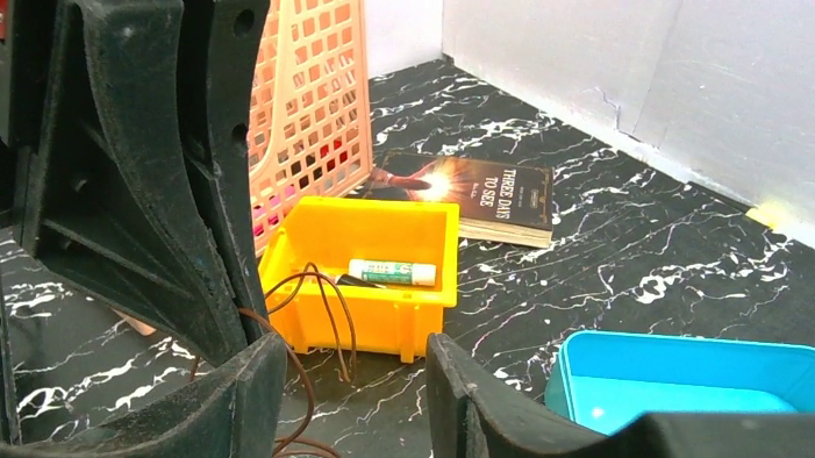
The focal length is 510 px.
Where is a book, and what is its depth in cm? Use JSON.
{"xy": [499, 192], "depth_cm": 56.5}
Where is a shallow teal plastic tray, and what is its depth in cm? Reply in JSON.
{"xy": [626, 374], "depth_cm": 38.7}
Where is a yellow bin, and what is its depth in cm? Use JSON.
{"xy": [335, 229], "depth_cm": 46.5}
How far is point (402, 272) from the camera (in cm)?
46.5
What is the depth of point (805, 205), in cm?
51.2
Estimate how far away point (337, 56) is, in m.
0.487
